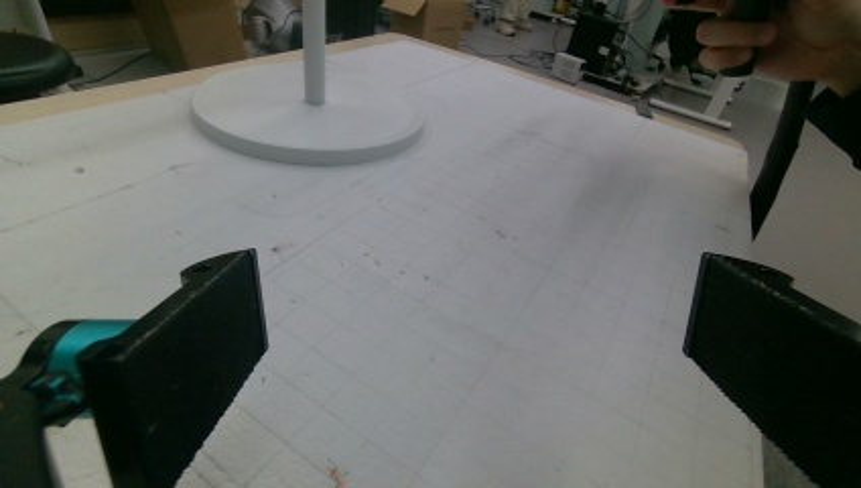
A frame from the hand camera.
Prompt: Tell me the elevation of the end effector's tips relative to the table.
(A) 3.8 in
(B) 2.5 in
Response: (A) 3.8 in

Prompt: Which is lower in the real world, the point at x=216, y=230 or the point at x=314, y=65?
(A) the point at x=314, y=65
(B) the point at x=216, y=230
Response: (B) the point at x=216, y=230

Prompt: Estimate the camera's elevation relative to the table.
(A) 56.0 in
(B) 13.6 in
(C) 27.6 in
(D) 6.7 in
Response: (D) 6.7 in

